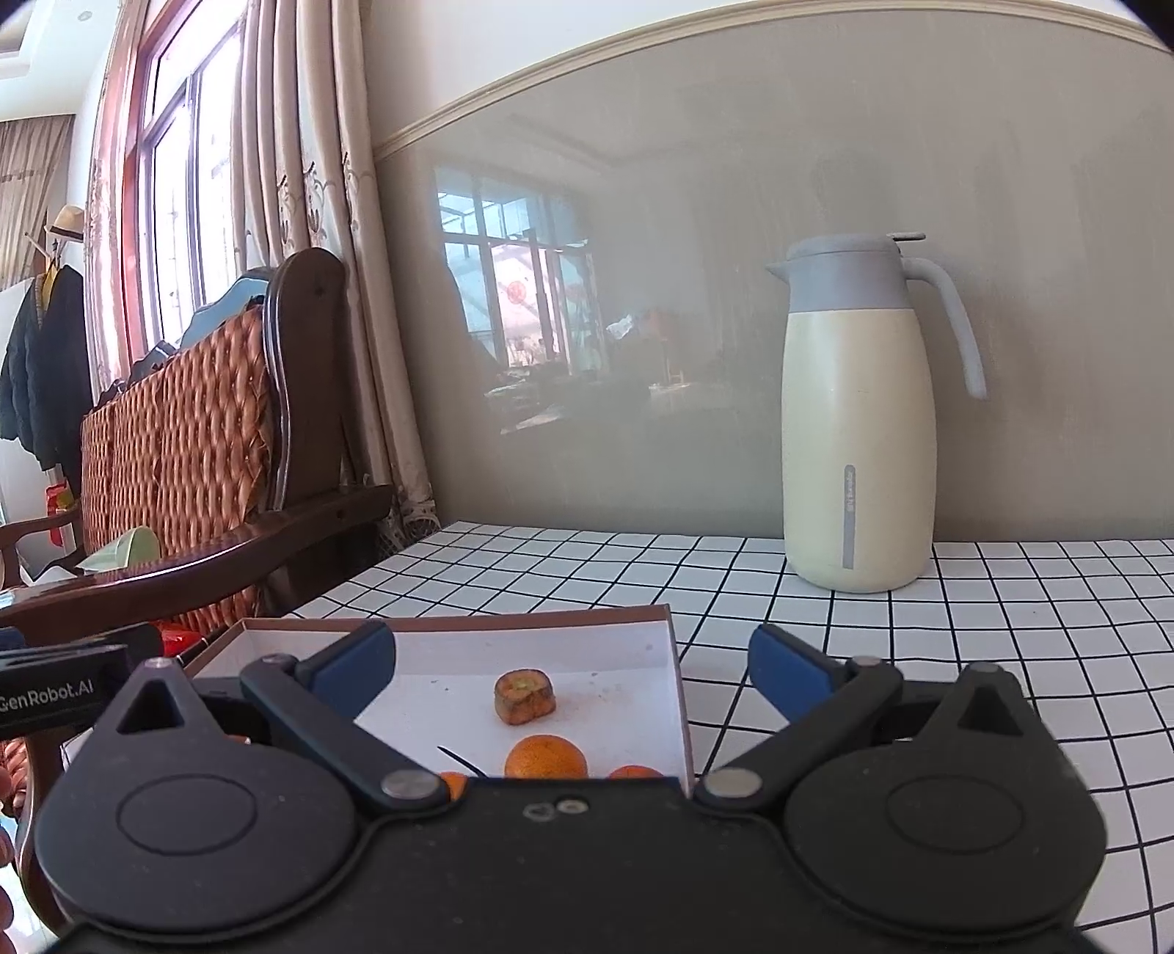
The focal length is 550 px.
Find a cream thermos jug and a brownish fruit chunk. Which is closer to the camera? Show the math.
Cream thermos jug: pixel (858, 392), depth: about 33.9 cm
Brownish fruit chunk: pixel (523, 693), depth: about 29.1 cm
Compare the depths: 29.1 < 33.9
Closer to the camera: brownish fruit chunk
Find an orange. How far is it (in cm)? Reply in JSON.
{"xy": [540, 756], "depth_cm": 22.4}
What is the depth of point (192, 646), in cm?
56.8
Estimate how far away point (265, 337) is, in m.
0.588
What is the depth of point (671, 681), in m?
0.287
